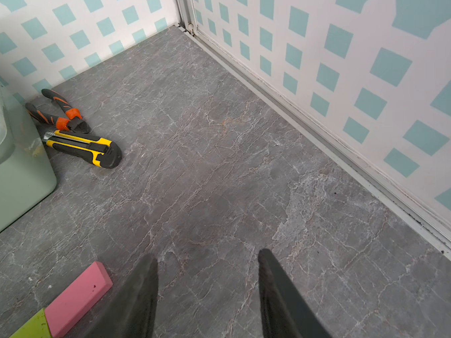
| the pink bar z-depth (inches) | 8.8 |
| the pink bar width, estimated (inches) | 1.3 |
